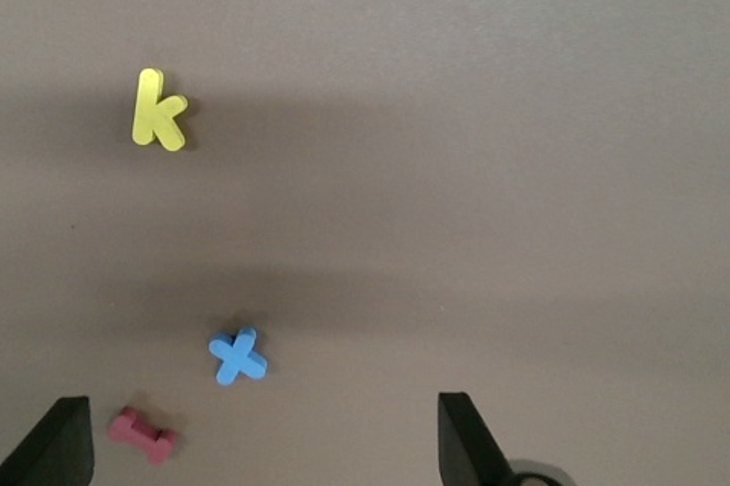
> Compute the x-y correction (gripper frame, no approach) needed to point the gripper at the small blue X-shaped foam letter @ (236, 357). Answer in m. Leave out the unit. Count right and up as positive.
(-0.020, -0.031)
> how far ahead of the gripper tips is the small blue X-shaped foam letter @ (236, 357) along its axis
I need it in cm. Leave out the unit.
11.3
